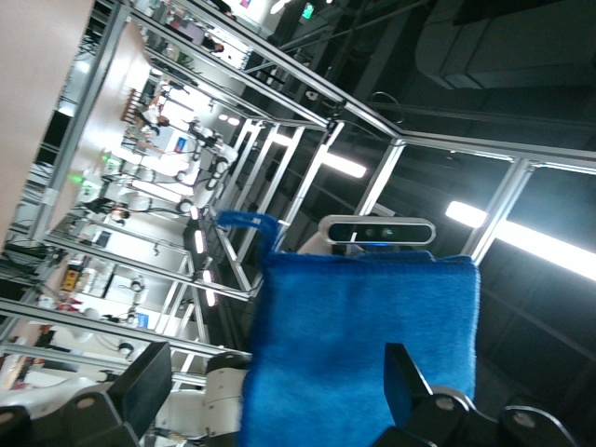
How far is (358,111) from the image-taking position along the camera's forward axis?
1.336 metres

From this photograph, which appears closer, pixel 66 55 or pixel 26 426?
pixel 26 426

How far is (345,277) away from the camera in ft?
0.711

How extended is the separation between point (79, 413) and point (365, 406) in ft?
0.546

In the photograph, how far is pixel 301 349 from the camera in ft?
0.694

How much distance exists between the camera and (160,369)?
14.1 centimetres

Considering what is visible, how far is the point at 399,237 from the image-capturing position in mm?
371

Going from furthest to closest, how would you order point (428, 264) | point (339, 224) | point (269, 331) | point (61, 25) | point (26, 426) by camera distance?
point (61, 25) > point (339, 224) > point (428, 264) > point (269, 331) > point (26, 426)

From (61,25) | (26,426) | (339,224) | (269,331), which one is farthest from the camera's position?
(61,25)

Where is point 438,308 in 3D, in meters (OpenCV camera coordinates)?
(0.088, 0.052, 0.231)

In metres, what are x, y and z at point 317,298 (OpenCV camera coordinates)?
(0.010, 0.042, 0.213)

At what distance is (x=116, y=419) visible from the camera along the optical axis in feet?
0.328

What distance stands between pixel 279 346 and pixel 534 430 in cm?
13.9

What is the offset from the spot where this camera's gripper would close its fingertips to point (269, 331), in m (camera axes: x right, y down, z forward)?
(-0.008, -0.002, 0.045)

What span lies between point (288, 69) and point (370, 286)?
3.760ft

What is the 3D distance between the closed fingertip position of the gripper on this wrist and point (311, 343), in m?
0.051

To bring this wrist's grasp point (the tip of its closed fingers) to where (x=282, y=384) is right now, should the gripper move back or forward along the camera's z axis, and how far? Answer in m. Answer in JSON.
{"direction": "forward", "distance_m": 0.046}

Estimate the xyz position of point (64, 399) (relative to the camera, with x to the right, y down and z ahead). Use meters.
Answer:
(-0.485, 0.354, 0.734)

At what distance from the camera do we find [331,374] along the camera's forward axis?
21.6 cm

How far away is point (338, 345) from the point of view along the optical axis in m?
0.216

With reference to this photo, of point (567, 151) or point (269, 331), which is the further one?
point (567, 151)

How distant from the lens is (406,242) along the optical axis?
1.224 ft

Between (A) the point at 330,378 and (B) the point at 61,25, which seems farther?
(B) the point at 61,25

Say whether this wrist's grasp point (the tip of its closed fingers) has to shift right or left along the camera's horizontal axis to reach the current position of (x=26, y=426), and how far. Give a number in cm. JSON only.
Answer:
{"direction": "left", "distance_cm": 6.6}

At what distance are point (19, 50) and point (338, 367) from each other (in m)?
0.904

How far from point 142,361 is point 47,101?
1176mm

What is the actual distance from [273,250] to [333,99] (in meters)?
1.187
